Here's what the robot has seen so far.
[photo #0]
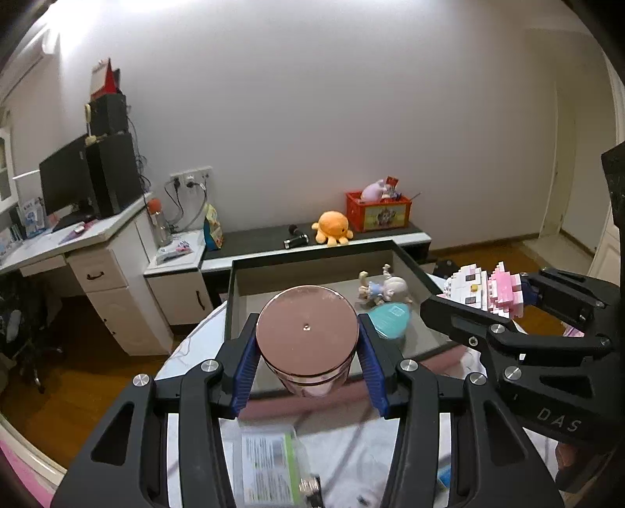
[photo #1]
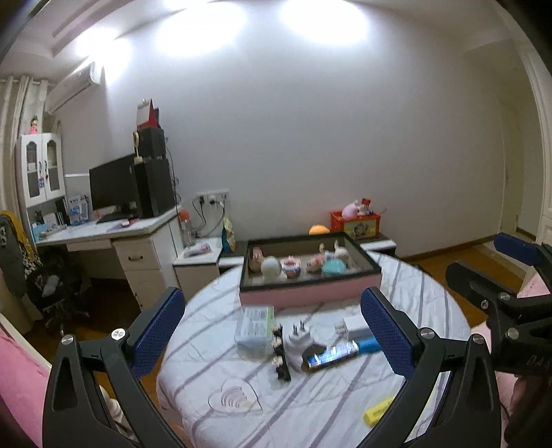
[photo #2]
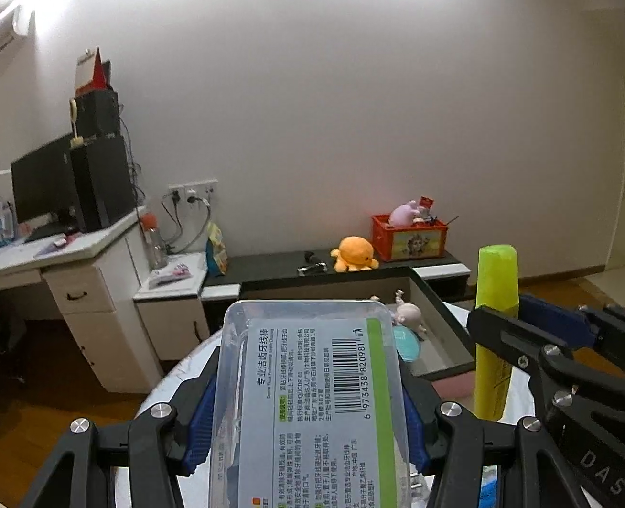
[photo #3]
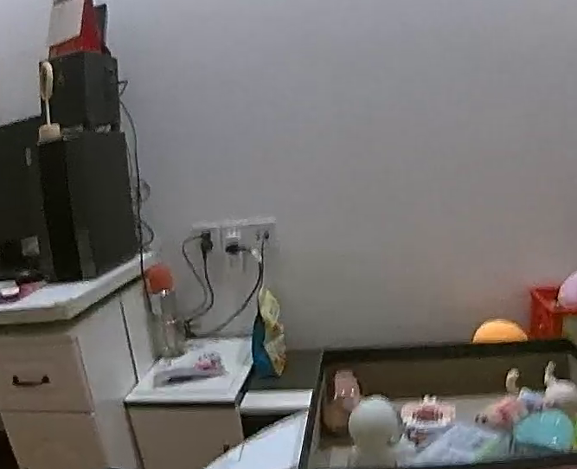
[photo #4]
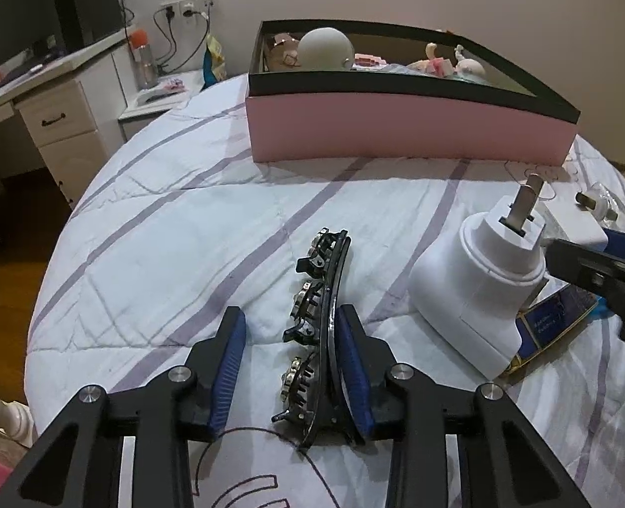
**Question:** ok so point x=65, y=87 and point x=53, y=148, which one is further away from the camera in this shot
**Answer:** point x=53, y=148

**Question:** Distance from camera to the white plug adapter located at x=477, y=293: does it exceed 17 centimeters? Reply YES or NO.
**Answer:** NO

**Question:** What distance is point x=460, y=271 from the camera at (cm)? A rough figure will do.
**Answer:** 10

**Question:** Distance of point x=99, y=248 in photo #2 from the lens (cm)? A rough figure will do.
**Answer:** 83

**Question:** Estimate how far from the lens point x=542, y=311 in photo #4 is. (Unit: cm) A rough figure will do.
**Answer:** 11

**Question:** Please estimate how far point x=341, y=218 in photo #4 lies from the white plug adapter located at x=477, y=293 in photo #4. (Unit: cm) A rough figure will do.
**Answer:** 8

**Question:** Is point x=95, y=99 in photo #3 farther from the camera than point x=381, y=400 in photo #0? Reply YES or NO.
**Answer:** YES

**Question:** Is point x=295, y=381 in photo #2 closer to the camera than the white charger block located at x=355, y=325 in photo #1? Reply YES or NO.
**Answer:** YES

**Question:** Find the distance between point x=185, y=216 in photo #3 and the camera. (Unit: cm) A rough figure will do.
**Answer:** 155

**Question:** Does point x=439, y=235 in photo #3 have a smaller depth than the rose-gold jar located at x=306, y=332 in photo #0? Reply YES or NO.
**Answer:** NO

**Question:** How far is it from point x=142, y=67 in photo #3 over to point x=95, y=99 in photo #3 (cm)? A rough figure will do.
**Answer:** 25

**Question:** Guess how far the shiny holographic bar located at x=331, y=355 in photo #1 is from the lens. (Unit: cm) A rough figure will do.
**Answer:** 25

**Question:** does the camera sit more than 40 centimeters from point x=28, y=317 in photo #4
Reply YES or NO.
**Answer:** YES

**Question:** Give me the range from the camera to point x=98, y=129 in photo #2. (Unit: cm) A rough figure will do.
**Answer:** 86

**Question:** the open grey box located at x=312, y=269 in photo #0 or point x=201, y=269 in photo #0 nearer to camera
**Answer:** open grey box located at x=312, y=269 in photo #0

